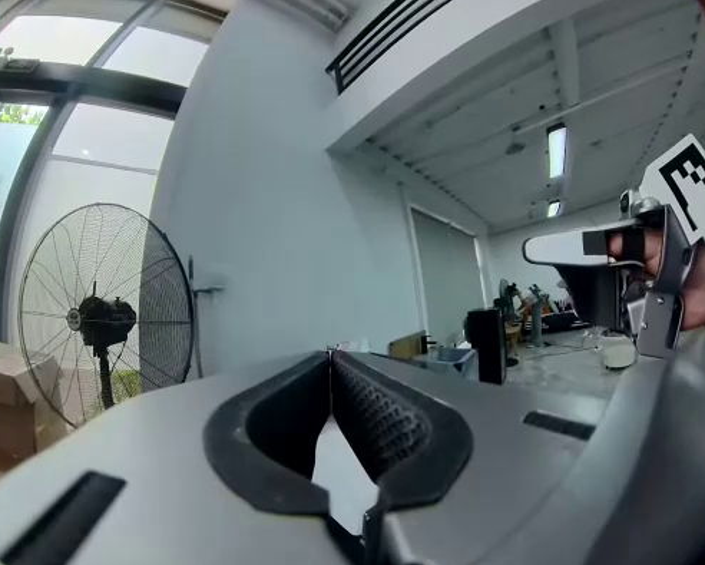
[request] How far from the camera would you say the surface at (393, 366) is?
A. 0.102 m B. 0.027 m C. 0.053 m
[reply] A.
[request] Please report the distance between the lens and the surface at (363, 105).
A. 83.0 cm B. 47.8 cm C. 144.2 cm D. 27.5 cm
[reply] C.
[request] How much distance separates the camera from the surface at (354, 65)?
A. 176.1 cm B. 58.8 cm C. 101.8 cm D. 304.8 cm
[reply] A.
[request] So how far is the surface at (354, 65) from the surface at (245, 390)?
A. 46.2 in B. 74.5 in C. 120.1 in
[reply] C.
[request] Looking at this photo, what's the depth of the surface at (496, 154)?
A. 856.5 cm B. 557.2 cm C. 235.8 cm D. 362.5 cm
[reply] C.
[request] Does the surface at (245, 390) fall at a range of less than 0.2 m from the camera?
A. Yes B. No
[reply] A.
